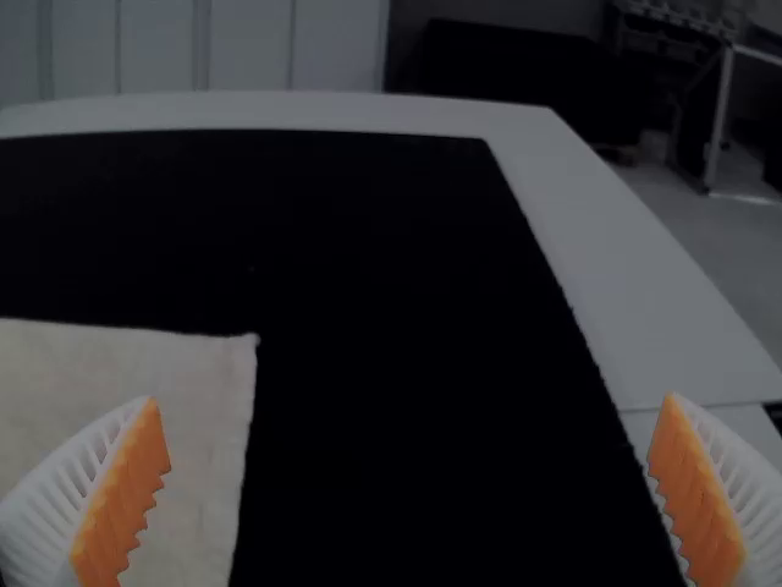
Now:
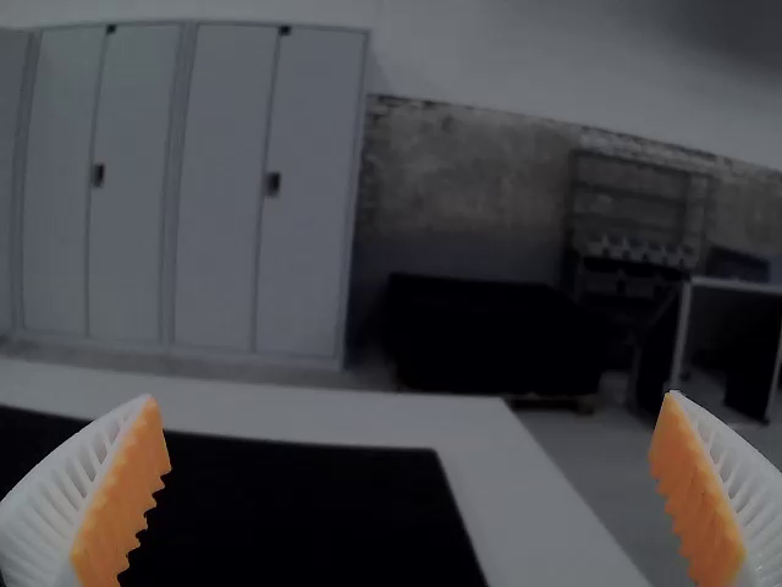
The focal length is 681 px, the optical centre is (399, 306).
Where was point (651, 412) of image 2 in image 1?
[692, 174]
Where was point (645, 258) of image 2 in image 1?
[686, 24]
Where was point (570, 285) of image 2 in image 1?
[610, 40]
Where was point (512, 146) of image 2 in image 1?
out of view
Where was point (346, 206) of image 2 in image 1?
out of view
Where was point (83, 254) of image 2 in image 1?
[114, 19]
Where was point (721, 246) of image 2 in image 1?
[761, 27]
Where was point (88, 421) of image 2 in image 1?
[112, 131]
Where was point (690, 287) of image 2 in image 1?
[732, 54]
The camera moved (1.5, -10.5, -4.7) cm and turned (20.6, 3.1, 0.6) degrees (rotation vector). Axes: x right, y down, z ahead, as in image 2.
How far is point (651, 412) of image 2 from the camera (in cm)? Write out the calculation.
In image 1: (692, 174)
Lens distortion: too large to triangulate
Estimated depth ~ 318.7 cm
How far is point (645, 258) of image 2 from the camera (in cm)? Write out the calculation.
In image 1: (686, 24)
Lens distortion: too large to triangulate
Estimated depth ~ 374.4 cm
